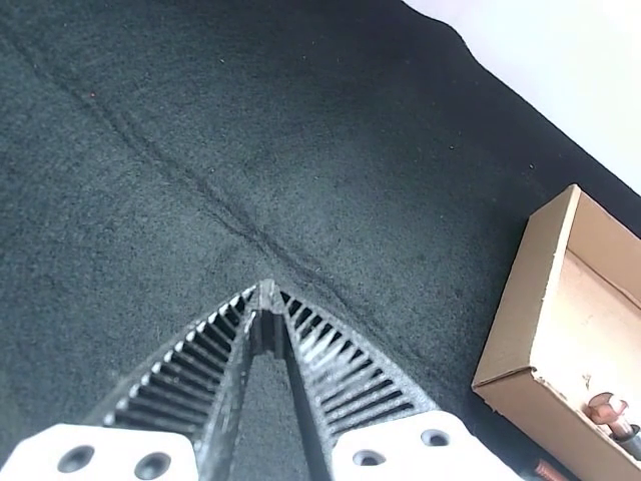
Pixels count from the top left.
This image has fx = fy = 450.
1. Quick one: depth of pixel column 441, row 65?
22.8 inches.
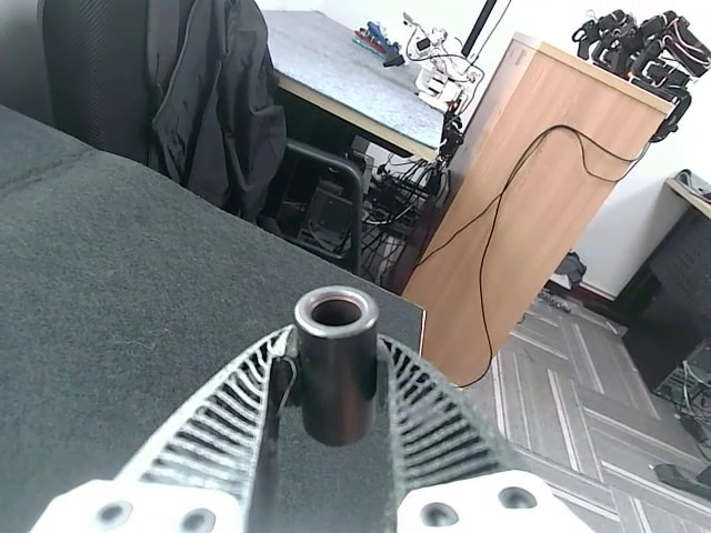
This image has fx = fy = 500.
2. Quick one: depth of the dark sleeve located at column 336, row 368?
4.5 inches.
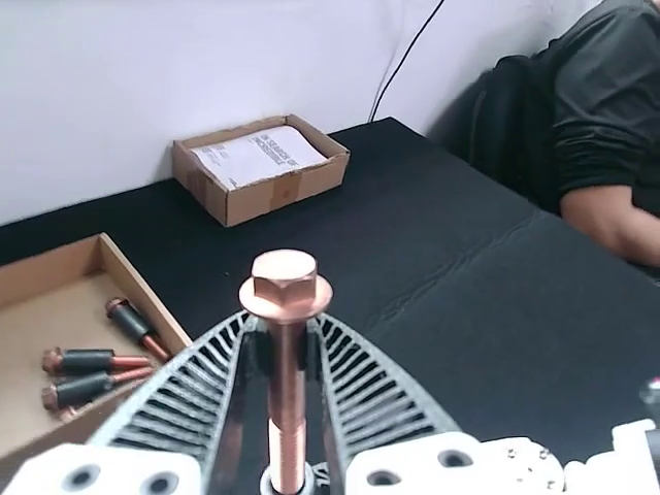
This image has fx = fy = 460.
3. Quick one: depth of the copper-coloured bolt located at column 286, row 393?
5.1 inches.
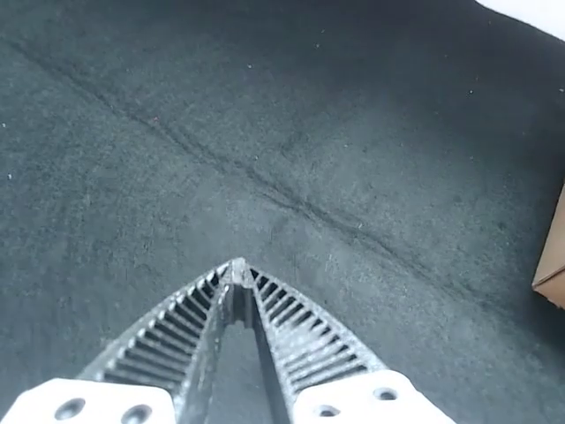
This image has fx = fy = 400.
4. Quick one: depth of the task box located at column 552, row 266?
8.7 inches.
